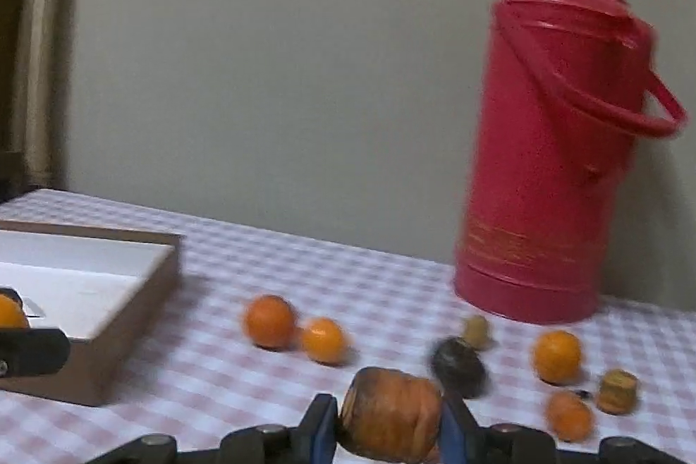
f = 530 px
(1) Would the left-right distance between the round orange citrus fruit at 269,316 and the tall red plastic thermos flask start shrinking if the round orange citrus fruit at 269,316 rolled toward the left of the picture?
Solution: no
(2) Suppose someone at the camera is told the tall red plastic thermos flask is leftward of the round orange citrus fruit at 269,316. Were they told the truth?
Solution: no
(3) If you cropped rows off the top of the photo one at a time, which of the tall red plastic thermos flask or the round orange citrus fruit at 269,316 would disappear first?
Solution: the tall red plastic thermos flask
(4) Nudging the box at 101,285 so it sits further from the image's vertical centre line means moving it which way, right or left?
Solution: left
